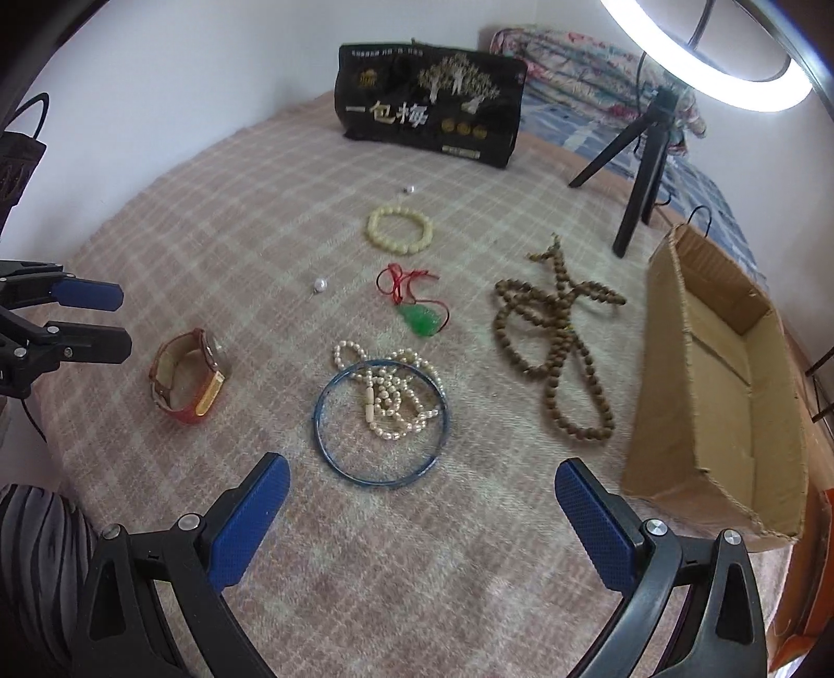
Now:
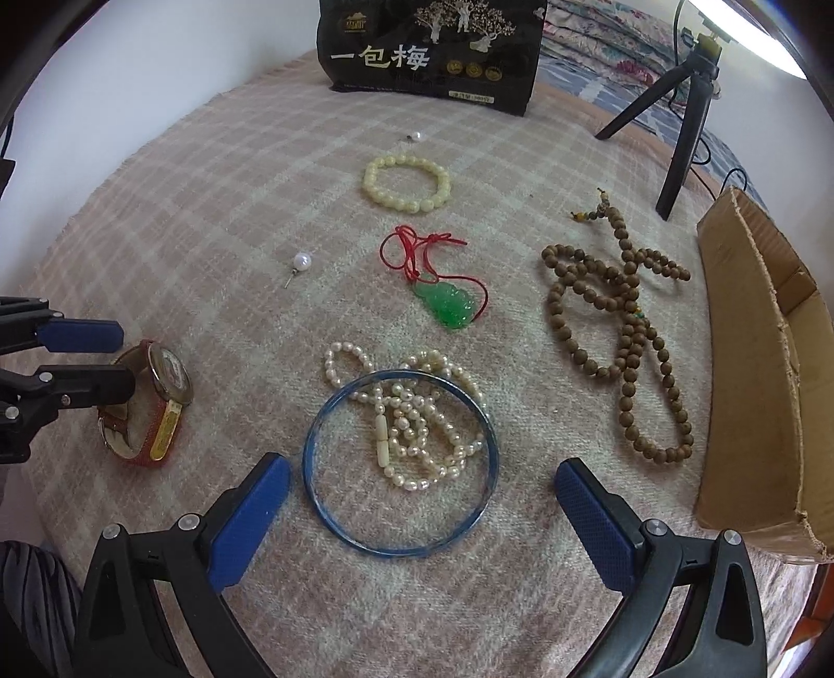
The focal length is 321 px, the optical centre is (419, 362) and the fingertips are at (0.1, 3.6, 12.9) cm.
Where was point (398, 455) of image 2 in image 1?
[380, 416]
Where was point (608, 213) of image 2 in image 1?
[554, 254]
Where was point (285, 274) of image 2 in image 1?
[307, 292]
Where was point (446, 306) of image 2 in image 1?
[420, 321]
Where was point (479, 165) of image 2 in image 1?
[458, 216]
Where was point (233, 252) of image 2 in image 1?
[267, 272]
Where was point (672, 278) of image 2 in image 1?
[609, 303]
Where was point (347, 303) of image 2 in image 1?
[351, 315]
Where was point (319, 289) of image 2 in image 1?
[332, 305]
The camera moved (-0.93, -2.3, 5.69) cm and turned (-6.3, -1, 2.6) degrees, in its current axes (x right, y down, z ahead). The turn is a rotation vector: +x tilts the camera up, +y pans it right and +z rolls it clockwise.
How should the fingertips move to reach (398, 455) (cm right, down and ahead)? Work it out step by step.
Match in image 1: (380, 416)
Lens distortion: small
Without the rotation = (380, 416) rotated by (6.3, 1, -2.6) degrees = (388, 382)
Shift in y = 382 - 455 = -73 px
Pixels from centre = 382 - 362 = 20 px
Depth = (focal length * move down - pixels from centre * move ahead) / shift = (321 * (-2.3) - 20 * 5.69) / (-73) = (-738.3 - 113.8) / (-73) = -852.1 / (-73) = 11.7 cm
Right of the camera = (x - centre x) * depth / focal length = (398 - 419) * 11.7 / 321 = -0.8 cm
Down from the camera = (y - centre y) * depth / focal length = (455 - 362) * 11.7 / 321 = 3.4 cm
Offset = (right, down, depth) - fingertips = (-0.8, 3.4, 11.7) - (0.1, 3.6, 12.9) = (-0.9, -0.2, -1.2) cm
If I closed now, would that point be between the fingertips? yes
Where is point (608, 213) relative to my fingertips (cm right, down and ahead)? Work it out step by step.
Match in image 1: (554, 254)
Lens distortion: too large to triangulate
Depth by eye ~ 15.0 cm
Right of the camera ~ 11.1 cm
Down from the camera ~ -8.8 cm
Offset = (right, down, depth) - fingertips = (11.1, -8.8, 15.0) - (0.1, 3.6, 12.9) = (11.0, -12.4, 2.1) cm
If I closed now, would that point be between the fingertips? no
